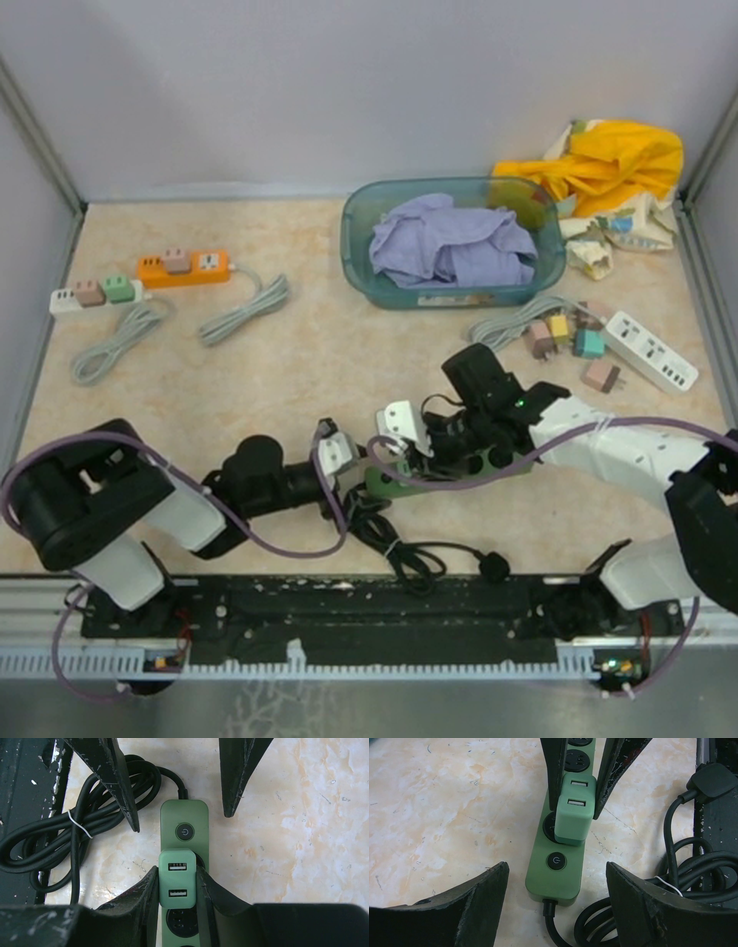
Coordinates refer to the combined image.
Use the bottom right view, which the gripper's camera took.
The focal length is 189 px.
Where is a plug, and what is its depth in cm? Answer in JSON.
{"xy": [573, 812], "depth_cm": 12.5}
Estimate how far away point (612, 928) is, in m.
0.145
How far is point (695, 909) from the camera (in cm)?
6.1
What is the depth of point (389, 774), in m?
0.241
